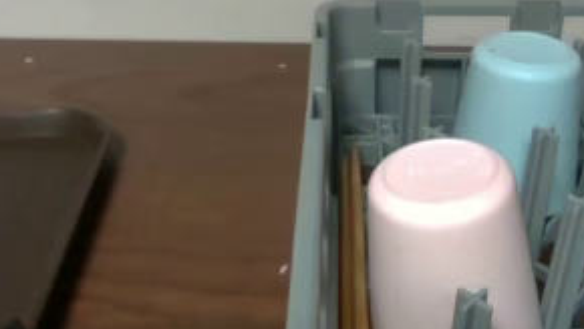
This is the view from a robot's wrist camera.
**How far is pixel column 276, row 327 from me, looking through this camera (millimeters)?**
331 mm

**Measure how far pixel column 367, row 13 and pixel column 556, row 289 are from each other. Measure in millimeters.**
222 mm

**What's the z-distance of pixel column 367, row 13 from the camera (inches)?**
16.5 in

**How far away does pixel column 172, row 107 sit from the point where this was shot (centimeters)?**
52.2 cm

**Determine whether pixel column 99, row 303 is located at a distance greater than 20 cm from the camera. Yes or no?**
yes

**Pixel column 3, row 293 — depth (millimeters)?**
359 mm

